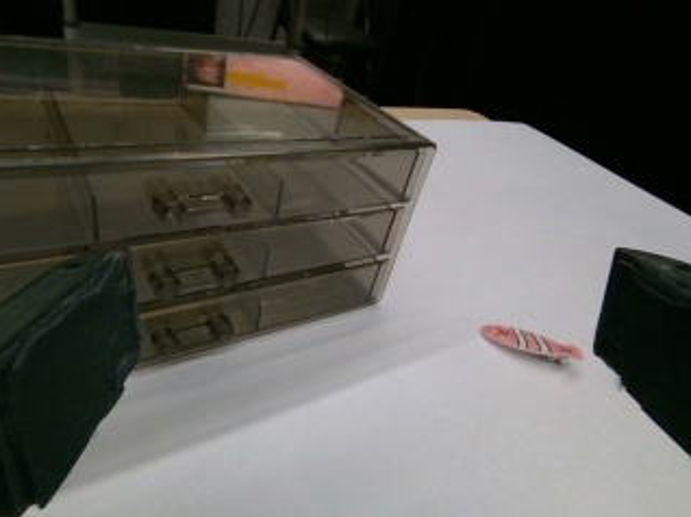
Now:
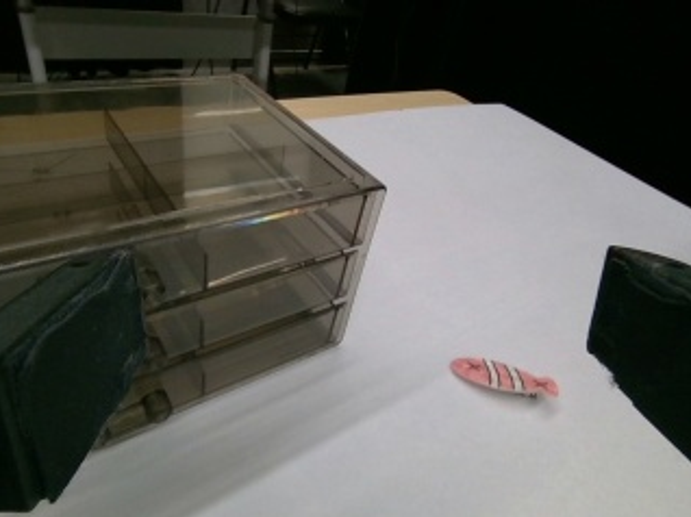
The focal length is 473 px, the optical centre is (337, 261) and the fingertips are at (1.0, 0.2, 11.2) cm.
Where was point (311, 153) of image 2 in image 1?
[360, 113]
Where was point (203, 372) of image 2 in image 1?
[259, 306]
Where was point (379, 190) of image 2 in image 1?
[429, 147]
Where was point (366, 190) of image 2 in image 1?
[418, 145]
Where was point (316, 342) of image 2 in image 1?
[357, 297]
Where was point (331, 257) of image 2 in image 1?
[376, 210]
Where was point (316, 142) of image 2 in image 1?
[364, 105]
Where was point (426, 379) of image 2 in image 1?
[459, 338]
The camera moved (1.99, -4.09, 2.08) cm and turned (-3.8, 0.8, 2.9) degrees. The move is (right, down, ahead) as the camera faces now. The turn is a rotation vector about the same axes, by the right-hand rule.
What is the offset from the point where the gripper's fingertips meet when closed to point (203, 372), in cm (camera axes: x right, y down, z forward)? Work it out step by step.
Same point in image 1: (259, 306)
Lens distortion: small
Corrected for the turn = (259, 306) rotated by (3.8, -0.8, -2.9) degrees = (254, 279)
Parallax in y = 279 - 372 = -93 px
Pixels from centre = 279 - 261 = 18 px
Depth = (focal length * move down - pixels from centre * move ahead) / parallax = (473 * (-4.09) - 18 * 2.08) / (-93) = (-1934.57 - 37.44) / (-93) = -1972.01 / (-93) = 21.2 cm
Right of the camera = (x - centre x) * depth / focal length = (203 - 337) * 21.2 / 473 = -6.0 cm
Down from the camera = (y - centre y) * depth / focal length = (372 - 261) * 21.2 / 473 = 5.0 cm
From the fingertips = (right, down, depth) - fingertips = (-6.0, 5.0, 21.2) - (1.0, 0.2, 11.2) = (-7.0, 4.8, 10.0) cm
If I closed now, would that point be between the fingertips? no
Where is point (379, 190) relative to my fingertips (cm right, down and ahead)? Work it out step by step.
Same point in image 1: (429, 147)
Lens distortion: small
Corrected for the turn = (429, 147) rotated by (3.8, -0.8, -2.9) degrees = (417, 109)
Parallax in y = 109 - 190 = -81 px
Pixels from centre = 109 - 261 = -152 px
Depth = (focal length * move down - pixels from centre * move ahead) / parallax = (473 * (-4.09) - (-152) * 2.08) / (-81) = (-1934.57 - (-316.16)) / (-81) = -1618.41 / (-81) = 20.0 cm
Right of the camera = (x - centre x) * depth / focal length = (379 - 337) * 20.0 / 473 = 1.8 cm
Down from the camera = (y - centre y) * depth / focal length = (190 - 261) * 20.0 / 473 = -3.0 cm
From the fingertips = (right, down, depth) - fingertips = (1.8, -3.0, 20.0) - (1.0, 0.2, 11.2) = (0.8, -3.2, 8.8) cm
If I closed now, would that point be between the fingertips? no
